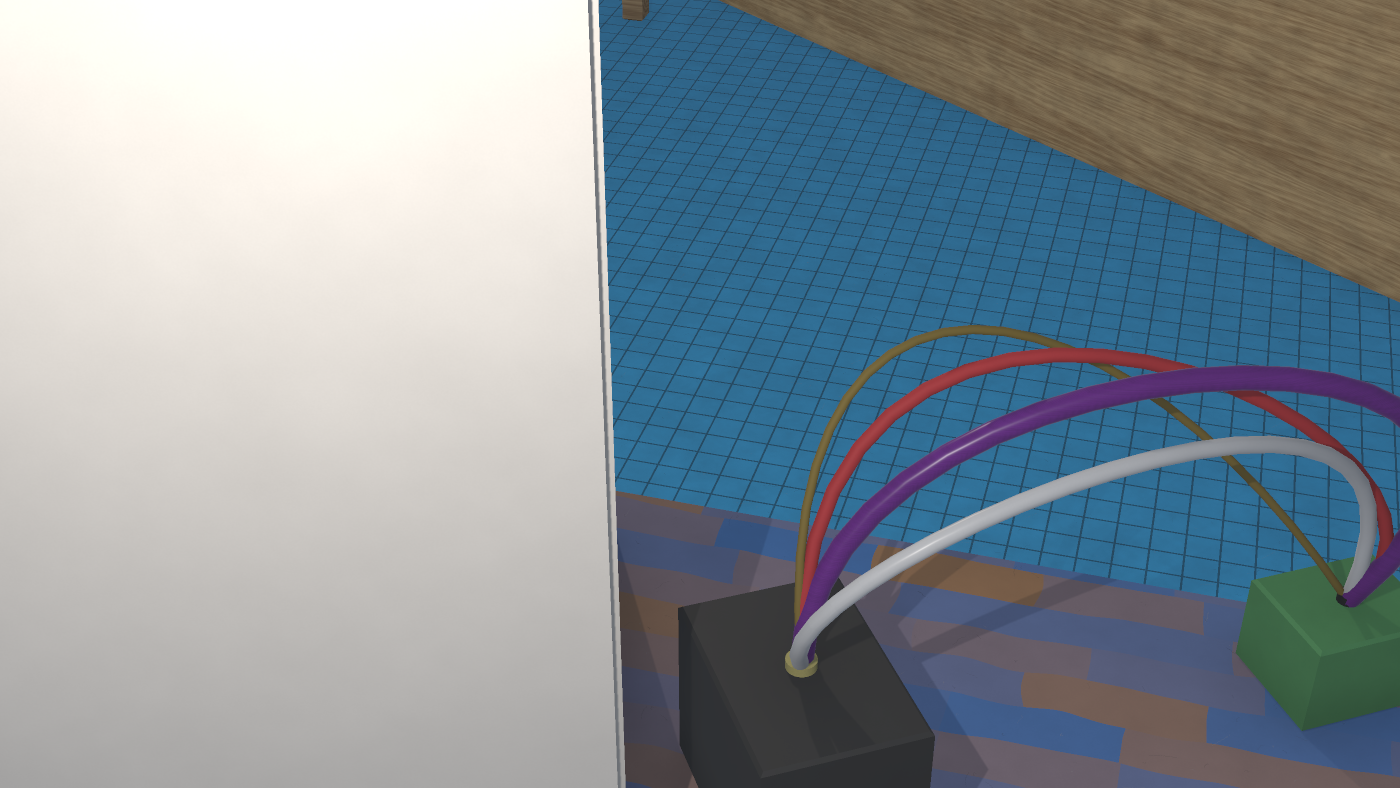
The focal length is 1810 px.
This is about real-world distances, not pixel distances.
**how far away is the spot at 1342,612 from the spot at 619,286**
7.3 feet

**The spot at 617,470 and the spot at 1342,612: which one is nearer to the camera?**
the spot at 1342,612

**Which is nearer to the camera, would you say: the spot at 105,779 or the spot at 226,191?**
the spot at 226,191

**Distance of the spot at 1092,501 from the lens?**
8.6 feet

**is the spot at 619,286 closer than 7 feet to the camera
Answer yes or no.**
no

**Depth reading at the spot at 965,343?**
9.8 feet

